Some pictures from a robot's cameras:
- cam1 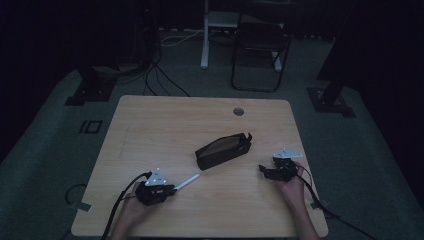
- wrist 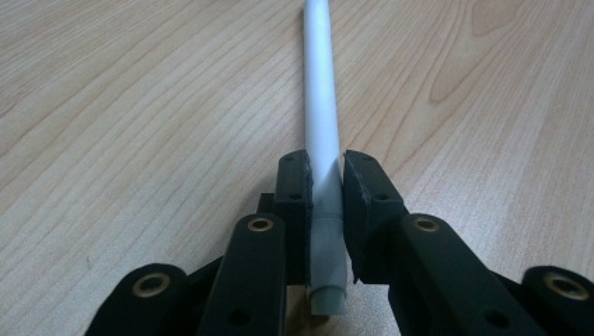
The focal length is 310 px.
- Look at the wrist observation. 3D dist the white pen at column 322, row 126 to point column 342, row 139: 21 mm
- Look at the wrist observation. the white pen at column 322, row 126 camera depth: 103 mm
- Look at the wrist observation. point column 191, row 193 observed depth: 110 mm
